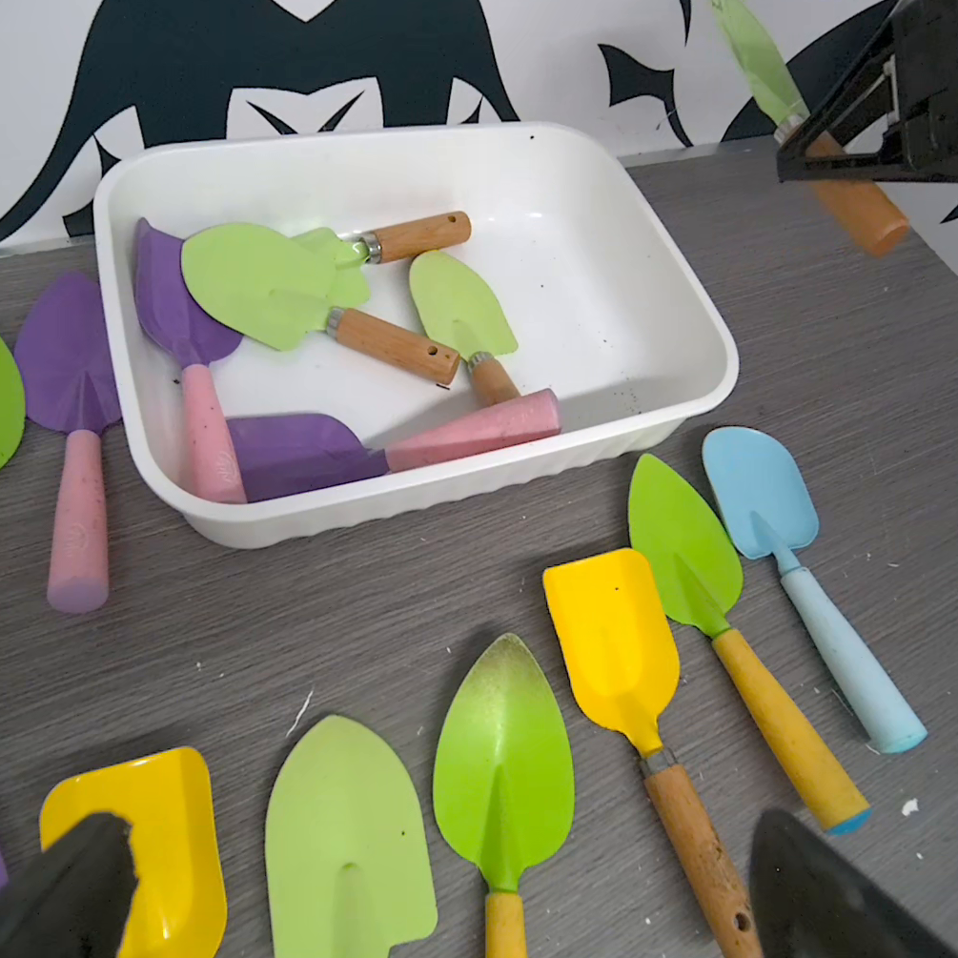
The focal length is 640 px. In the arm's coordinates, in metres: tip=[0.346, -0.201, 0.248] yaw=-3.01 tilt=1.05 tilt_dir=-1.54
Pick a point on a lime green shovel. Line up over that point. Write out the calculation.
Lime green shovel: at (353, 904)
Going straight down, the gripper lands at: (344, 903)
Offset right in the image ≈ 0.004 m
Offset up in the image ≈ -0.001 m
Image right, in the arm's axes = (cos(yaw), sin(yaw)) = (cos(-3.01), sin(-3.01)) = (-0.991, -0.131)
Image up, in the arm's axes = (-sin(yaw), cos(yaw)) = (0.131, -0.991)
Move = offset right × image right + offset up × image up = 0.004 × (-0.991, -0.131) + (-0.001) × (0.131, -0.991) = (-0.004, 0.000) m
Goal = tip + move = (0.346, -0.201) + (-0.004, 0.000) = (0.342, -0.201) m
Length of the move = √((-0.004)² + 0.000²) = 0.004 m
Lined up before the move (within 0.02 m)? 0.004 < 0.02, so yes
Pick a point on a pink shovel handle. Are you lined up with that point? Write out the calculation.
Pink shovel handle: at (79, 530)
Going straight down, the gripper lands at: (344, 903)
Offset right in the image ≈ -0.143 m
Offset up in the image ≈ 0.147 m
Image right, in the arm's axes = (cos(yaw), sin(yaw)) = (cos(-3.01), sin(-3.01)) = (-0.991, -0.131)
Image up, in the arm's axes = (-sin(yaw), cos(yaw)) = (0.131, -0.991)
Move = offset right × image right + offset up × image up = -0.143 × (-0.991, -0.131) + 0.147 × (0.131, -0.991) = (0.161, -0.127) m
Goal = tip + move = (0.346, -0.201) + (0.161, -0.127) = (0.507, -0.328) m
Length of the move = √(0.161² + (-0.127)²) = 0.205 m
Lined up (within 0.02 m)? 0.205 ≥ 0.02, so no
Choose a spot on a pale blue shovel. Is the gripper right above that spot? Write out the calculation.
Pale blue shovel: at (760, 491)
Going straight down, the gripper lands at: (344, 903)
Offset right in the image ≈ 0.263 m
Offset up in the image ≈ 0.222 m
Image right, in the arm's axes = (cos(yaw), sin(yaw)) = (cos(-3.01), sin(-3.01)) = (-0.991, -0.131)
Image up, in the arm's axes = (-sin(yaw), cos(yaw)) = (0.131, -0.991)
Move = offset right × image right + offset up × image up = 0.263 × (-0.991, -0.131) + 0.222 × (0.131, -0.991) = (-0.232, -0.254) m
Goal = tip + move = (0.346, -0.201) + (-0.232, -0.254) = (0.114, -0.455) m
Length of the move = √((-0.232)² + (-0.254)²) = 0.344 m
Lined up (within 0.02 m)? 0.344 ≥ 0.02, so no
